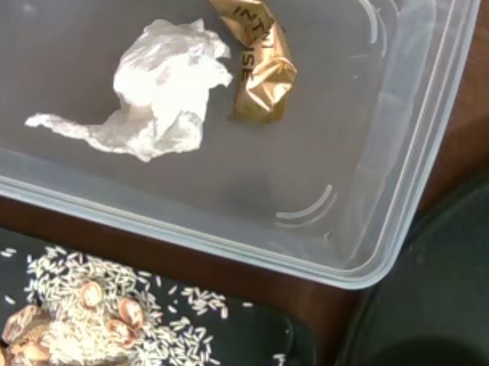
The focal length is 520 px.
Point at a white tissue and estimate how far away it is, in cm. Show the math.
Position in the image: (171, 69)
Endpoints: (94, 147), (226, 45)
Apparent size = sqrt((226 - 94)^2 + (147 - 45)^2) = 167 px
Physical size ≈ 9.1 cm
Distance from the camera = focal length * physical size / apparent size = 520 * 9.1 / 167 = 28.3 cm
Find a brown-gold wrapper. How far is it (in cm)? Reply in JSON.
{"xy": [267, 66], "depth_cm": 28.5}
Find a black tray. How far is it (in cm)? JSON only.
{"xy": [441, 355], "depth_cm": 34.7}
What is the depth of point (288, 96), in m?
0.321
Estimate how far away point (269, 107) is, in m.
0.291
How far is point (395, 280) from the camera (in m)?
0.338
